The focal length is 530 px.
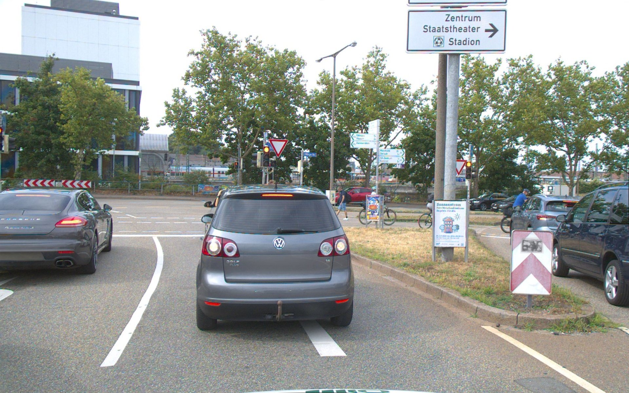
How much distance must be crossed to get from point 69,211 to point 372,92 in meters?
37.0

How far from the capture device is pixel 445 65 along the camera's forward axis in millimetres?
10994

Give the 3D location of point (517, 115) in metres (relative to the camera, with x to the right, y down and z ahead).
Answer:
(18.84, -7.05, 50.27)

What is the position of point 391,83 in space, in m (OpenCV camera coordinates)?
(6.56, -9.46, 47.96)

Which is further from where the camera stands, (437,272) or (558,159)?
(558,159)

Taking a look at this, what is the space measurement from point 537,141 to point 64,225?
47163mm

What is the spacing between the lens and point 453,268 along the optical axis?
29.8ft

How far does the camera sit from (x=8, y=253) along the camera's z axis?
26.0ft

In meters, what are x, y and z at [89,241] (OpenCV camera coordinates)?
(-3.68, 0.74, 8.46)

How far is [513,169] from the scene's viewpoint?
2114 inches

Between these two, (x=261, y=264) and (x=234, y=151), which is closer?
(x=261, y=264)

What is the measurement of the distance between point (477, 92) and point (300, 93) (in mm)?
19260

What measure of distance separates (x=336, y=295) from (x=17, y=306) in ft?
13.9

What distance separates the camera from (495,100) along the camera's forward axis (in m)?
51.3

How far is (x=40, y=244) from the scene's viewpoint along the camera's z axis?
8004 millimetres

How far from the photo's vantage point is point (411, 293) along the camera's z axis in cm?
792

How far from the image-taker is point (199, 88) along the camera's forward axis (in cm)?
4216

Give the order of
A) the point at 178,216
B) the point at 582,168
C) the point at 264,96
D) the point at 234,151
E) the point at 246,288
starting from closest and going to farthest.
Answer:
the point at 246,288
the point at 178,216
the point at 264,96
the point at 234,151
the point at 582,168

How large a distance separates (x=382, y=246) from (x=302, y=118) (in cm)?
3382

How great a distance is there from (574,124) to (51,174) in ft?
173

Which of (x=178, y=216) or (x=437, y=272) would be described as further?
(x=178, y=216)

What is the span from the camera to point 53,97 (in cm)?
4124

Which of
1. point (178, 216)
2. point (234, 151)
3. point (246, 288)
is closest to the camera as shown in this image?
point (246, 288)
